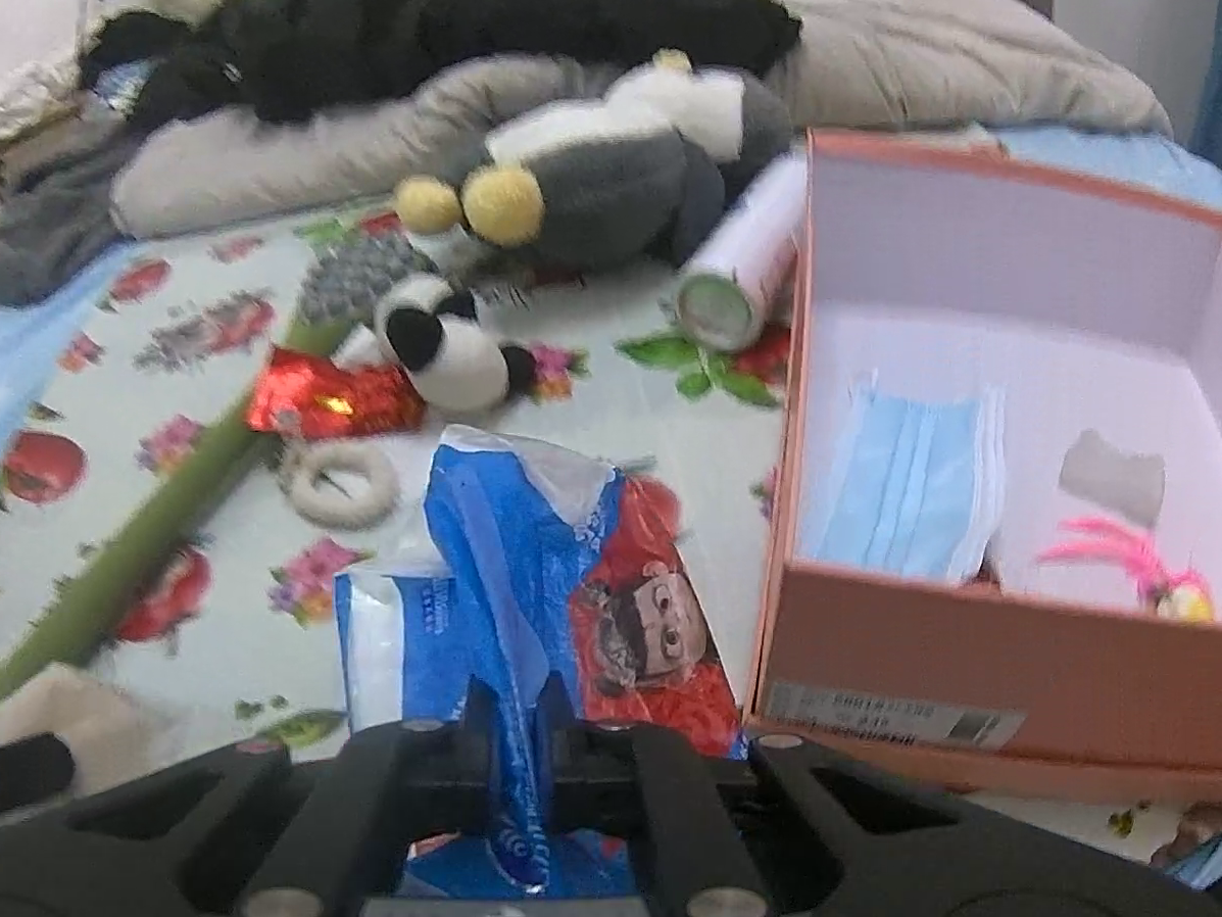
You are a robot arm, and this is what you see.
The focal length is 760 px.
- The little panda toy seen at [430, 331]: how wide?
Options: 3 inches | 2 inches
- 2 inches
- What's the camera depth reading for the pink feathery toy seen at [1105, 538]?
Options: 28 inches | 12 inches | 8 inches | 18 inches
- 12 inches
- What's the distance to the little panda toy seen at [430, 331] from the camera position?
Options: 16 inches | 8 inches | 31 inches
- 16 inches
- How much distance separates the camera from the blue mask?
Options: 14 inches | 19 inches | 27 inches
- 14 inches
